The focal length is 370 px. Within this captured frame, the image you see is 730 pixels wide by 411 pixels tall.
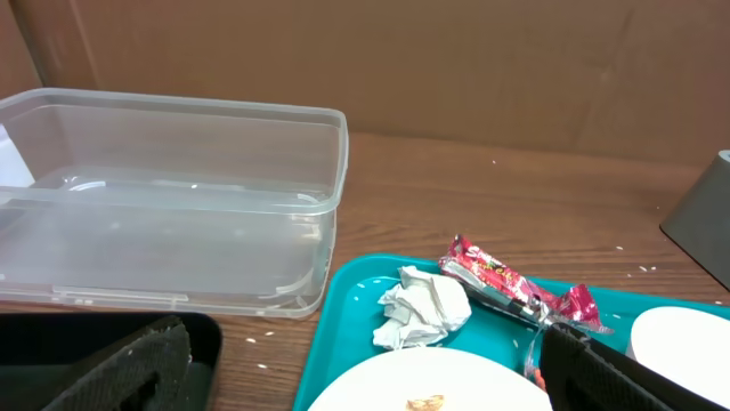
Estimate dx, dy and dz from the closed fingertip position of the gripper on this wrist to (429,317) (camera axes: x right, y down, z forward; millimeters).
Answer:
(47, 47, 173)

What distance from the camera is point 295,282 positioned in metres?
0.319

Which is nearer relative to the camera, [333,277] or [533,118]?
[333,277]

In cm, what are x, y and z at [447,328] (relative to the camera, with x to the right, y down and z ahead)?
(6.0, 8.9, 27.1)

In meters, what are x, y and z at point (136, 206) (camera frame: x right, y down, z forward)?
(-0.147, 0.000, 0.236)

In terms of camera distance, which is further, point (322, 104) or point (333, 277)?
point (322, 104)

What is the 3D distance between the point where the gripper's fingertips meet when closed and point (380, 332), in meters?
0.187

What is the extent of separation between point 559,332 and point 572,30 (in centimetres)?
57.1

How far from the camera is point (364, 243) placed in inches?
14.88

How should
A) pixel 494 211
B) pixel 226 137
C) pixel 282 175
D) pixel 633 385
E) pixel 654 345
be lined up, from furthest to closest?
pixel 494 211 > pixel 282 175 > pixel 226 137 > pixel 654 345 > pixel 633 385

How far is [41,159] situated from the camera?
1.223 ft

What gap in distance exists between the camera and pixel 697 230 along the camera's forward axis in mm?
405

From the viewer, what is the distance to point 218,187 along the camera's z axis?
426 mm

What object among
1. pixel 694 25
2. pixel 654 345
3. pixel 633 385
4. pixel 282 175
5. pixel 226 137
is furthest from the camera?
pixel 694 25

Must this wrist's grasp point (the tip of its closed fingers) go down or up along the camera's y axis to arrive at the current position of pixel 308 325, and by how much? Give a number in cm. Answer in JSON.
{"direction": "down", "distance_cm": 5.9}

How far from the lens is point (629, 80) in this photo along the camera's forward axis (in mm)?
555

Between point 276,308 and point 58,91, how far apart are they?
314 mm

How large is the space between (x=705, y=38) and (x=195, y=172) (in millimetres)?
710

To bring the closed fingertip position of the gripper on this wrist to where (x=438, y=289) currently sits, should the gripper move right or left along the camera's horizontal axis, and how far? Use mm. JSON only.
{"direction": "right", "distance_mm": 57}

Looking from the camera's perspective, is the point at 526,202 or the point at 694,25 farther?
the point at 694,25

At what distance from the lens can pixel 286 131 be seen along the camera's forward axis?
390 mm

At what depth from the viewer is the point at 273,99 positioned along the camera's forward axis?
0.597 meters

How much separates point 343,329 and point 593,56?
53.5 cm

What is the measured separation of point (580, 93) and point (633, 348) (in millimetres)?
454

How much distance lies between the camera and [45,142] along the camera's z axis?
374mm

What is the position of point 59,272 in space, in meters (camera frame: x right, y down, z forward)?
(-0.254, 0.054, 0.304)

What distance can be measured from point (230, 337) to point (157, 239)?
0.089m
